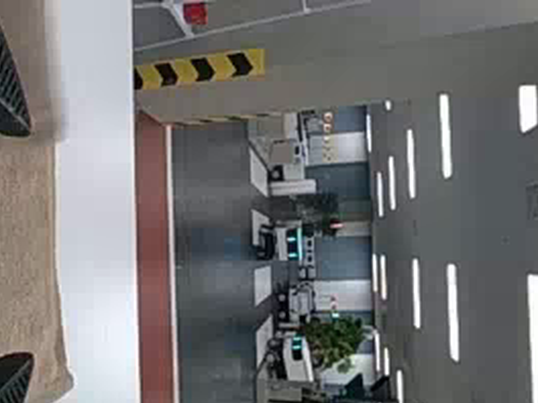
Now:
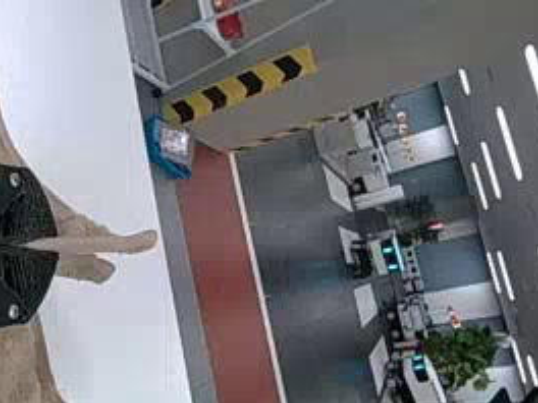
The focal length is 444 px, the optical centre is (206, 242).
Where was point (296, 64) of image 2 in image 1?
[248, 63]
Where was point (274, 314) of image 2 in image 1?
[180, 282]
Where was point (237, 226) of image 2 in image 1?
[162, 197]
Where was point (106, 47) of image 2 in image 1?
[120, 91]
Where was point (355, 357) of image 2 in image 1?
[244, 331]
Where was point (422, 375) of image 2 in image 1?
[298, 354]
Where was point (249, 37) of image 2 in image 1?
[211, 26]
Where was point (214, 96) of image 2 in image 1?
[166, 73]
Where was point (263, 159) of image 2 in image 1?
[197, 134]
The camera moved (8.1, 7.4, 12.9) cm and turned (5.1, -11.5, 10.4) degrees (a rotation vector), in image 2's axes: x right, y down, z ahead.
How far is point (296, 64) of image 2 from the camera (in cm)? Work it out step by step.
Match in image 1: (248, 63)
Lens distortion: small
Without the rotation = (248, 63) rotated by (-5.1, 11.5, -10.4) degrees = (307, 90)
Parallax in y = 90 - 64 = 26 px
Pixels from centre = 90 - 242 = -152 px
Depth = (focal length × move down - pixels from centre × move ahead) / parallax = (444 × 7.4 - (-152) × 12.9) / 26 = (3285.6 - (-1960.8)) / 26 = 5246.4 / 26 = 201.8 cm
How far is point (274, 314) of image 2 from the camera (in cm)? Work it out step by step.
Match in image 1: (180, 282)
Lens distortion: small
Without the rotation = (180, 282) rotated by (-5.1, 11.5, -10.4) degrees = (281, 319)
Parallax in x = 281 - 274 = 7 px, too small to triangulate
Depth by eye ≈ 326.2 cm
